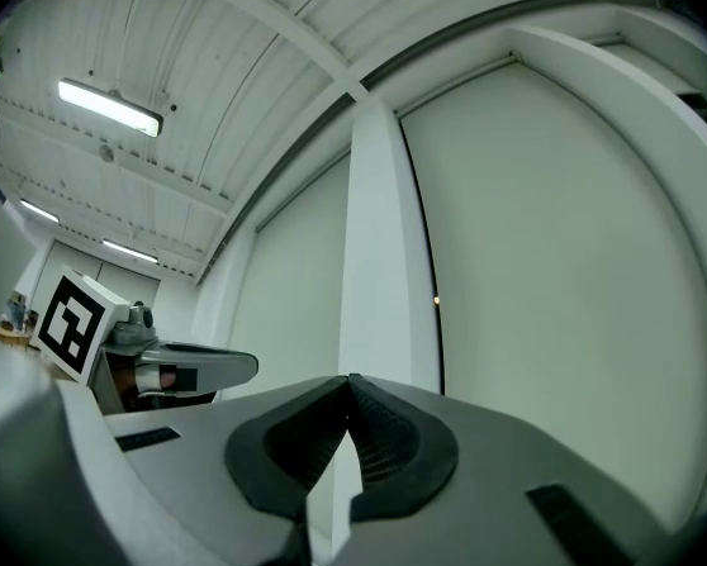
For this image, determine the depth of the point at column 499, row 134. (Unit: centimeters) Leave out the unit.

47.6

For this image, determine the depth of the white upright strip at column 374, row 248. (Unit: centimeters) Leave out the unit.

50.8

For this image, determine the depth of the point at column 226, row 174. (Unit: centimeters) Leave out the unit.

154.8

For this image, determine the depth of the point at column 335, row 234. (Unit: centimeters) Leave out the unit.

90.6

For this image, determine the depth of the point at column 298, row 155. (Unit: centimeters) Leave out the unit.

123.0

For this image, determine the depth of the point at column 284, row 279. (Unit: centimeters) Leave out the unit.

111.0

